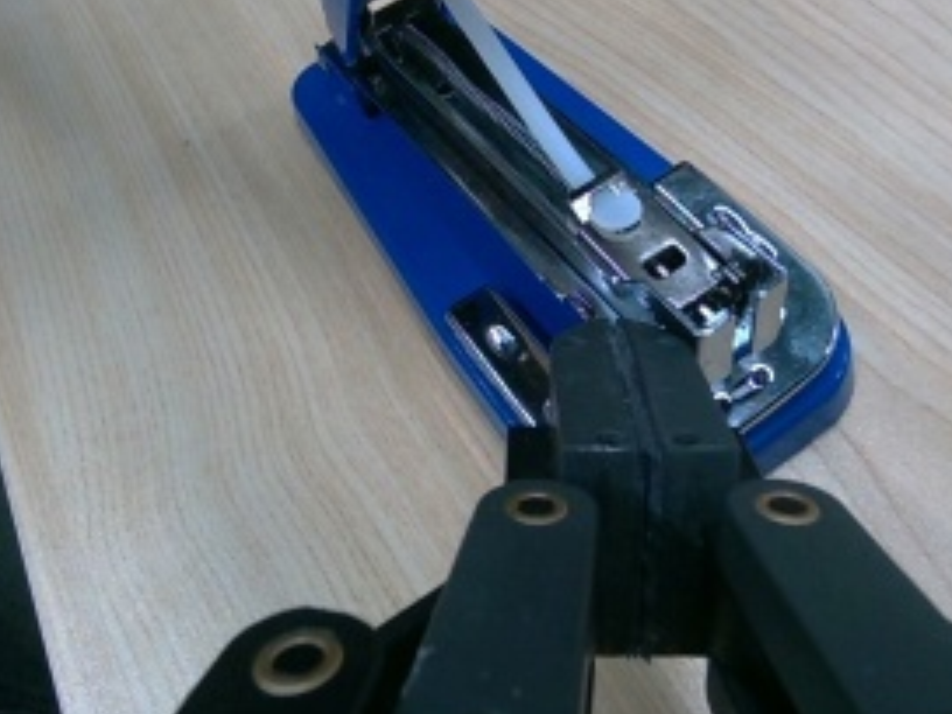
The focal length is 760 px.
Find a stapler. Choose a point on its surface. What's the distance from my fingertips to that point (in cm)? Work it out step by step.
Where the fingertips would meet: at (608, 379), depth ≈ 11.2 cm
Stapler: at (540, 222), depth ≈ 12.2 cm
Ahead = object depth − fingertip depth = 12.2 − 11.2 = 1.0 cm
Right of the fingertips ≈ -1.0 cm
Down from the fingertips ≈ -2.5 cm
Distance = √(ahead² + right² + down²) = √(1.0² + (-1.0)² + (-2.5)²) = 2.9 cm
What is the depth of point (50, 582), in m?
0.13
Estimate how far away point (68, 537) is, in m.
0.13
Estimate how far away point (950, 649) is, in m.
0.05
